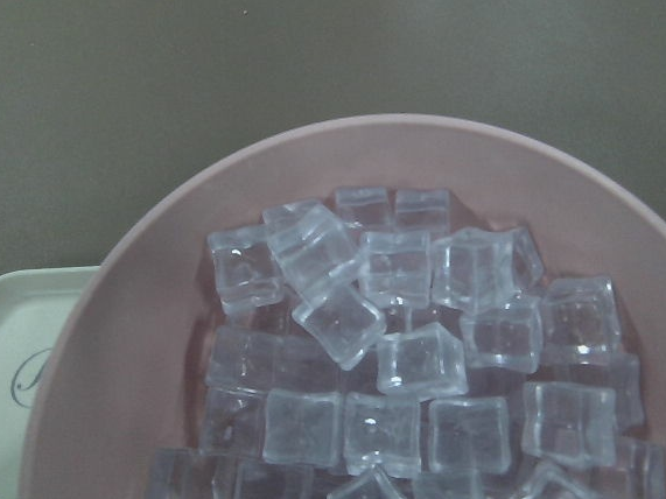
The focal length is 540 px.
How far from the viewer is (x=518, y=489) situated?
170 millimetres

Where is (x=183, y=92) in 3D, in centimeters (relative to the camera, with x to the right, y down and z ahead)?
(-8.5, -8.9, 31.0)

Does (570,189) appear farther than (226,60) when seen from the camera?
No

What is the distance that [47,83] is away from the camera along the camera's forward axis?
1.049 ft

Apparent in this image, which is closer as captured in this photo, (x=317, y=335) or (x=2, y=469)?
(x=317, y=335)

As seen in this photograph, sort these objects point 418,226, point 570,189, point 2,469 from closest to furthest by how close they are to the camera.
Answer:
1. point 570,189
2. point 418,226
3. point 2,469

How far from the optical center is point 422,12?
316mm

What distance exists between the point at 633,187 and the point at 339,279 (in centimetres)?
17.4

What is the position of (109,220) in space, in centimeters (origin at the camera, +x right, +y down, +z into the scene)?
(-11.7, -1.5, 28.6)

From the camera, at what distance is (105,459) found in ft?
0.554

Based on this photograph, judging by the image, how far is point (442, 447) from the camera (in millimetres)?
173

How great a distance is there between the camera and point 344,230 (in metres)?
0.190

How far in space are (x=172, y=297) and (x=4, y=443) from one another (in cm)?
13.5

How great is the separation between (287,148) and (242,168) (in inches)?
0.64

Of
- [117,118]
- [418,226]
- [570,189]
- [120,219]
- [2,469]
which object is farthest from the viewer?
[117,118]

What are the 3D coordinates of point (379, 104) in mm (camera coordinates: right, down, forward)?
(26, -80, 297)

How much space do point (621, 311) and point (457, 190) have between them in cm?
6.7

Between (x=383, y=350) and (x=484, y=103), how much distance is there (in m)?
0.170

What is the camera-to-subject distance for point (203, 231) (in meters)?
0.182

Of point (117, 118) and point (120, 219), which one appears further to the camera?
point (117, 118)

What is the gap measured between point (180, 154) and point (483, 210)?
6.89 inches

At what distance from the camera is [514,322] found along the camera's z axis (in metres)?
0.178

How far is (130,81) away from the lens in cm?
31.6
